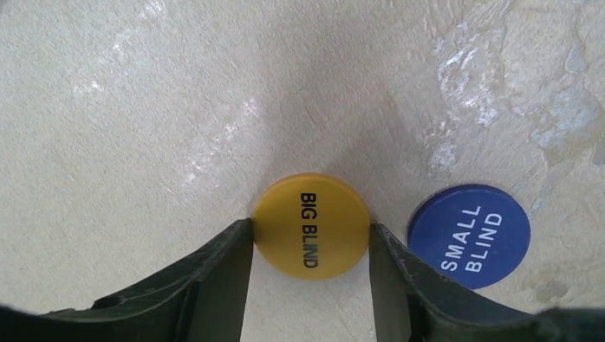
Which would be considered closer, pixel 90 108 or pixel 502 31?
pixel 502 31

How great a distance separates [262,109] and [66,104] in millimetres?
74

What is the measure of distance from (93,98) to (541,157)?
16.7 centimetres

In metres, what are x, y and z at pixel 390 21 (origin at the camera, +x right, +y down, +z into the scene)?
(0.029, -0.049, 0.121)

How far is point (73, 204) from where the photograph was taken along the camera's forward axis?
0.16m

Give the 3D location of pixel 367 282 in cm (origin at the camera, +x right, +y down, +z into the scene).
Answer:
(2.8, 4.8, 16.1)

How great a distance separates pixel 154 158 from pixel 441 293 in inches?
4.62

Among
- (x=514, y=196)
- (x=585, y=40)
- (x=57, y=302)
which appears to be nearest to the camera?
(x=585, y=40)

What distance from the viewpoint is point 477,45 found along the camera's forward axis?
120 millimetres

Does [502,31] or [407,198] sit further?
[407,198]

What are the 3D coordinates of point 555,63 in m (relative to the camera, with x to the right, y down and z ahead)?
(0.085, -0.036, 0.119)

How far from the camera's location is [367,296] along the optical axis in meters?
0.16

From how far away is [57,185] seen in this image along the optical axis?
0.16 meters

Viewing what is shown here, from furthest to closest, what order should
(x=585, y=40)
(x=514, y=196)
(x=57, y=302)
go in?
(x=57, y=302), (x=514, y=196), (x=585, y=40)

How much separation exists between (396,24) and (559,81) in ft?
0.20

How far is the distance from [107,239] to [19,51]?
7.9cm

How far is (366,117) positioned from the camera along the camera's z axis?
13.4 centimetres

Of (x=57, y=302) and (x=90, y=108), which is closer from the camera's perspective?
(x=90, y=108)

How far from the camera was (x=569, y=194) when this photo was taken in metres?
0.14

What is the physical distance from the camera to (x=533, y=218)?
141mm

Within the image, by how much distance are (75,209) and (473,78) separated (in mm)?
166

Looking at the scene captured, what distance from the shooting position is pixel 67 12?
0.13 metres

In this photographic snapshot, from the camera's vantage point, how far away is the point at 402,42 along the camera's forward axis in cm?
12.3
